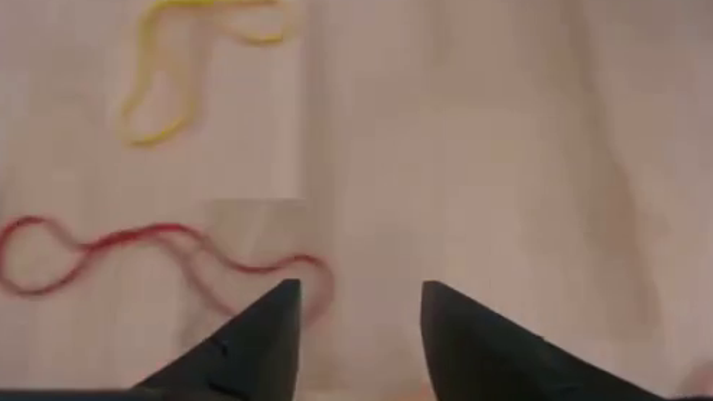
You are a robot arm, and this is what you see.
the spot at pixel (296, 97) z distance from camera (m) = 0.221
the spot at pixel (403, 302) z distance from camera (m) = 0.185
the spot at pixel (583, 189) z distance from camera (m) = 0.205
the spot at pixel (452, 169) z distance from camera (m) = 0.208
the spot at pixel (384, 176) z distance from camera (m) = 0.206
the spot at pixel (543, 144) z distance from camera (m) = 0.213
